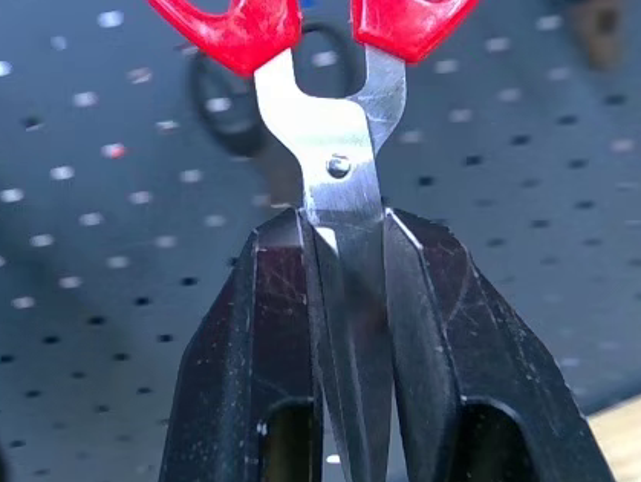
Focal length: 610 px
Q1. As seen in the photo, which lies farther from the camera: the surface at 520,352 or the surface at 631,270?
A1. The surface at 631,270

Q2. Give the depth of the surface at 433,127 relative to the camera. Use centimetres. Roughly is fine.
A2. 25cm

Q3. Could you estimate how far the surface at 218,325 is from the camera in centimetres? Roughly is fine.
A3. 7cm

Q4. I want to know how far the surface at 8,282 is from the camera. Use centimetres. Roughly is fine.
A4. 25cm

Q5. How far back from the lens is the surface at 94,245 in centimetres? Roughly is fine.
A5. 25cm

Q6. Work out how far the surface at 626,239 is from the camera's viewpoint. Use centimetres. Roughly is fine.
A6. 31cm

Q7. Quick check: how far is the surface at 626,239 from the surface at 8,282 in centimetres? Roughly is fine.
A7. 29cm

